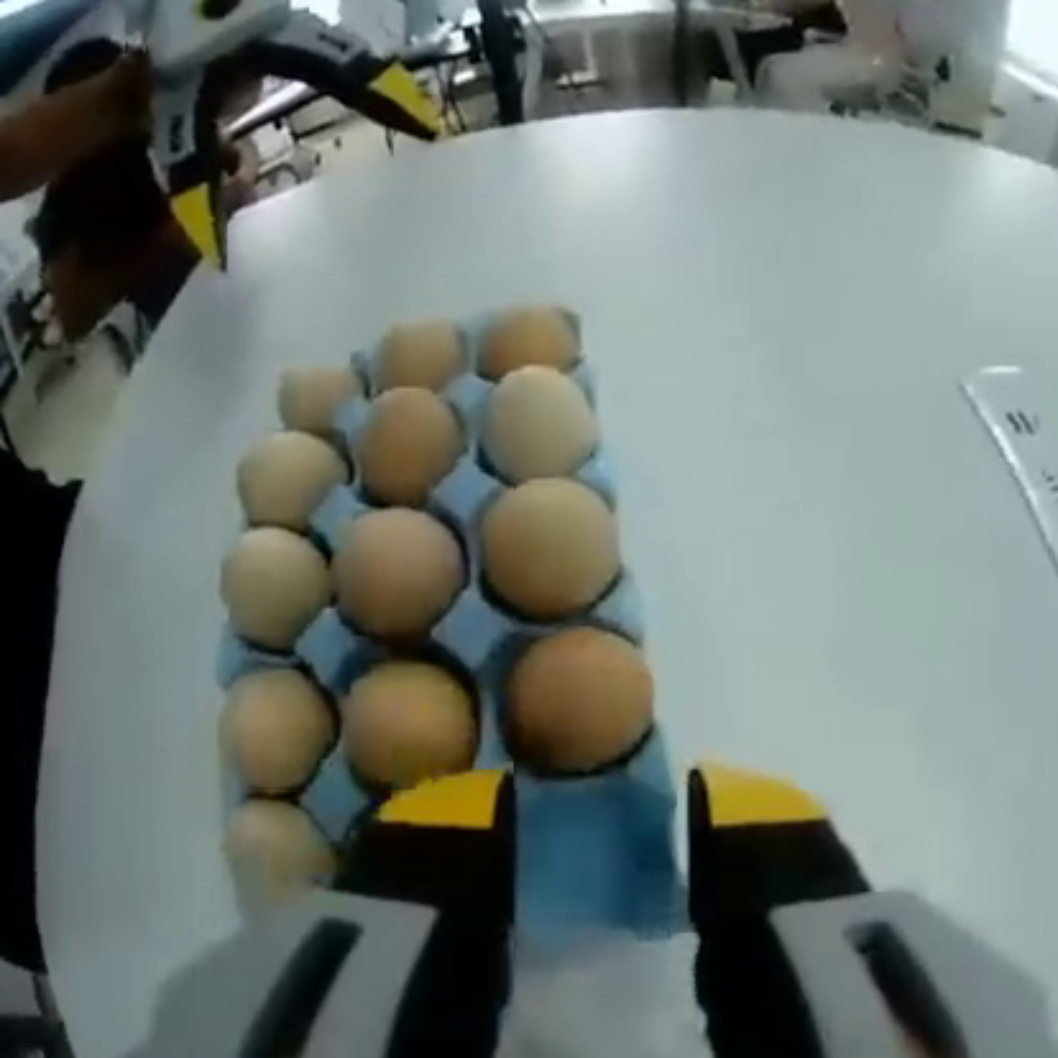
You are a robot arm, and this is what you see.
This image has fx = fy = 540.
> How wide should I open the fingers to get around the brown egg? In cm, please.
3.8
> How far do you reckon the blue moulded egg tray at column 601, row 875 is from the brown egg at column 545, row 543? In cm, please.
9.1
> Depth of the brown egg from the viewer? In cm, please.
14.1
